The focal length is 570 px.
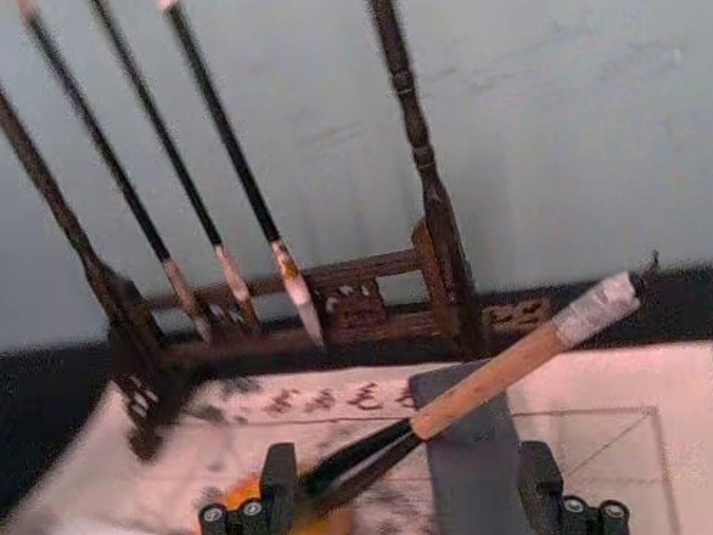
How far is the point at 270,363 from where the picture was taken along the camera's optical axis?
0.480 m

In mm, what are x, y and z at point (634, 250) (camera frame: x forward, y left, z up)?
(416, -210, 13)

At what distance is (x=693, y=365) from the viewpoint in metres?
0.321

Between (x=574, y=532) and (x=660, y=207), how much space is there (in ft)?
1.087

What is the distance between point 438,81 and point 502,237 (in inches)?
5.16

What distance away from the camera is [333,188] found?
46.6cm

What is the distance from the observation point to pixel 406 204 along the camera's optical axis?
45.4 centimetres

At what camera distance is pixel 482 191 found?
428mm

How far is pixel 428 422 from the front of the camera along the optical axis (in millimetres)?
250

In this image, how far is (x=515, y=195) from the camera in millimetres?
423

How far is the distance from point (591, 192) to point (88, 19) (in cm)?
40.5

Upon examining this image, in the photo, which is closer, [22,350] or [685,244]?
[685,244]

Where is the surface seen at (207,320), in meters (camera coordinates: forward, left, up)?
(0.395, 0.103, -0.037)

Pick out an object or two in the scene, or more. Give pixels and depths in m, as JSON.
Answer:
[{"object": "grey block", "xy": [479, 475], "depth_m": 0.237}, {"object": "brush", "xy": [501, 375], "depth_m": 0.229}]

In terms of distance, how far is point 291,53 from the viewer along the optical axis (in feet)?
1.365

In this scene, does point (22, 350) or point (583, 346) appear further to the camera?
point (22, 350)

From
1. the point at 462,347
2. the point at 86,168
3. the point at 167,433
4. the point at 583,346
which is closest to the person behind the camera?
the point at 462,347

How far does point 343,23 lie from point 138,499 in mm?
362
